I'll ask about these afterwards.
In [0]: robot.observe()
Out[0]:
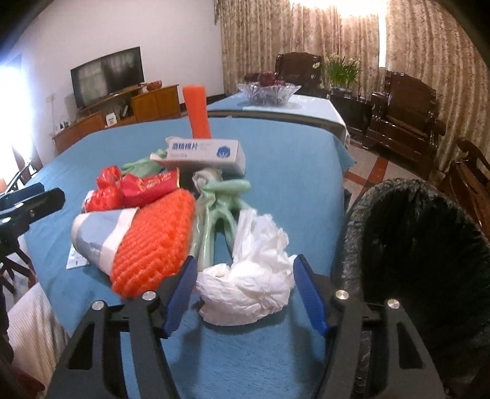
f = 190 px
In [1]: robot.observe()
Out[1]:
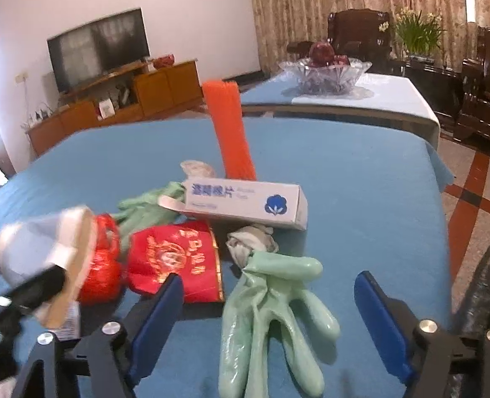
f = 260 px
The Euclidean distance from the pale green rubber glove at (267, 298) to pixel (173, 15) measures 348 cm.
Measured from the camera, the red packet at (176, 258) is 20 cm away.
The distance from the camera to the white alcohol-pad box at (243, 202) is 20 cm.
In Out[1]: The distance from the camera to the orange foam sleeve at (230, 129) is 27 cm.
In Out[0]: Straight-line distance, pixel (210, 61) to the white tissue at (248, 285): 408 cm.
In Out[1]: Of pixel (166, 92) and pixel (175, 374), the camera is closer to pixel (175, 374).
